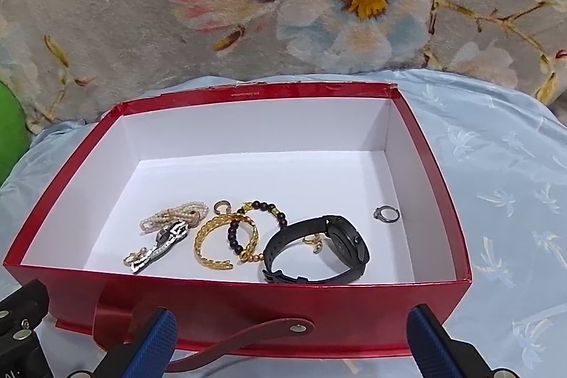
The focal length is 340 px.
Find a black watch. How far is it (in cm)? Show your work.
Location: (348, 244)
Endpoints: (264, 249), (367, 249)
Span in pixels = 367 - 264 = 103 px
Physical span: about 8.2 cm
Distance from the camera = focal length * physical span / span in pixels = 340 * 8.2 / 103 = 27.1 cm
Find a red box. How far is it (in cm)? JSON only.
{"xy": [315, 149], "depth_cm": 38.9}
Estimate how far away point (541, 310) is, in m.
0.231
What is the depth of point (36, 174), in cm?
41.2
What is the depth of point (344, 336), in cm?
20.8
